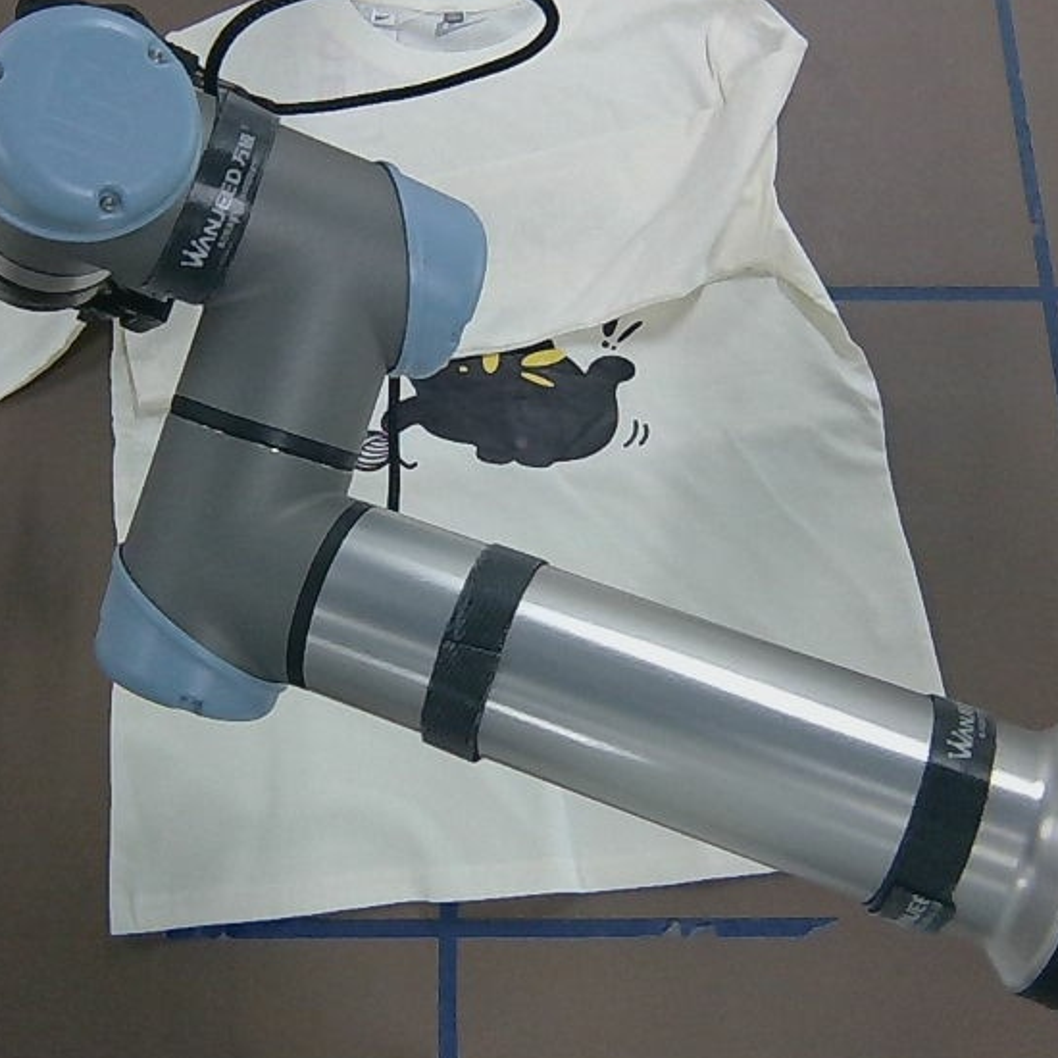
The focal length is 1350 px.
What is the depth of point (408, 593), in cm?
47.6
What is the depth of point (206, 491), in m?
0.492
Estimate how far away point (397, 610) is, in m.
0.471
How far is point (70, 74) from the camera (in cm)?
43.4
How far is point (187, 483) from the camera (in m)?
0.494
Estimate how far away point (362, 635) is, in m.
0.477
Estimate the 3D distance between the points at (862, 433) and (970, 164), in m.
0.228
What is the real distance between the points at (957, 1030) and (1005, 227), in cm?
51.8
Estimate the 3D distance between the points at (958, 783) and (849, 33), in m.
0.690
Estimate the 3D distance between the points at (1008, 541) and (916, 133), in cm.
29.9
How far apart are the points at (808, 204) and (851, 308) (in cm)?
8.4
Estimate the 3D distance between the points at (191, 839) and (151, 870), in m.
0.027
